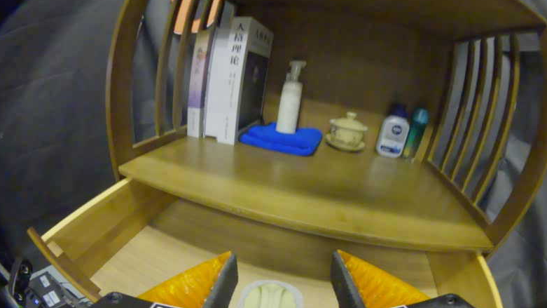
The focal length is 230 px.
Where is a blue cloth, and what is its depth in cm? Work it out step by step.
Pixel: (299, 143)
Endpoints: (244, 133), (319, 143)
Size in pixels = √((319 - 244)² + (143 - 133)²) = 76 px
Physical size ≈ 14.2 cm
Depth = focal length × physical size / size in pixels = 230 × 14.2 / 76 = 43.0 cm
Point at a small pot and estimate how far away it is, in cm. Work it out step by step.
Pixel: (349, 130)
Endpoints: (330, 130), (367, 130)
Size in pixels = 367 - 330 = 37 px
Physical size ≈ 7.5 cm
Depth = focal length × physical size / size in pixels = 230 × 7.5 / 37 = 46.6 cm
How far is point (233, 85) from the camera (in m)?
0.356
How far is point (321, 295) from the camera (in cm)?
25.4
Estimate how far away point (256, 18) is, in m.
0.422
